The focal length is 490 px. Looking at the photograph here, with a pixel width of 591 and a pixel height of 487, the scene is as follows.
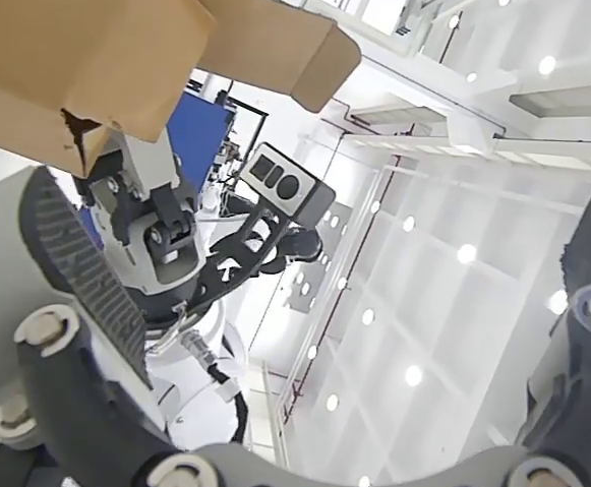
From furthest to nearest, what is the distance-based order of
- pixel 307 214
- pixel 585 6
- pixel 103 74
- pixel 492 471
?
pixel 585 6, pixel 307 214, pixel 103 74, pixel 492 471

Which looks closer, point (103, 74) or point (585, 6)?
point (103, 74)

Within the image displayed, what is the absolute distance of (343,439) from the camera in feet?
26.175

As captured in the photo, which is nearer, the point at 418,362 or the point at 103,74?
the point at 103,74

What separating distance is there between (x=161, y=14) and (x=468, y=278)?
7.086m

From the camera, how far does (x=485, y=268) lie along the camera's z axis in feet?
21.515

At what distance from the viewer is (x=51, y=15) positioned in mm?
175

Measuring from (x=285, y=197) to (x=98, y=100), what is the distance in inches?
6.48

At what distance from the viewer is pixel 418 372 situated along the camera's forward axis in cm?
707.0

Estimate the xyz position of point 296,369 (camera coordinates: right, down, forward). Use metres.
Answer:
(0.040, 2.239, 9.165)

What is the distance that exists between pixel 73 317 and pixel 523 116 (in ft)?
24.872

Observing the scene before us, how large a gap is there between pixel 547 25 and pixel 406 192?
375.3cm

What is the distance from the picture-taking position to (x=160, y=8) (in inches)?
7.74

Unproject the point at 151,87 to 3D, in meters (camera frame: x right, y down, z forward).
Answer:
(-0.061, -0.066, 0.208)

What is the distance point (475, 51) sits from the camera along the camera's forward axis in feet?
22.674

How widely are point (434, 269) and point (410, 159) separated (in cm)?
236.3

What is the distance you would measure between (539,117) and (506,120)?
47.6 centimetres

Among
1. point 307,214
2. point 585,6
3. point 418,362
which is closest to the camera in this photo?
point 307,214

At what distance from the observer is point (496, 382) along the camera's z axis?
5958mm

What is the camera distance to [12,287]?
82 millimetres

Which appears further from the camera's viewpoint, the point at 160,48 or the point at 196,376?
the point at 196,376

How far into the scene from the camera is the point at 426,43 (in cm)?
745.7

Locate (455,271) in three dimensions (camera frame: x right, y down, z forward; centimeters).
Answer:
(234.4, 43.5, 706.5)
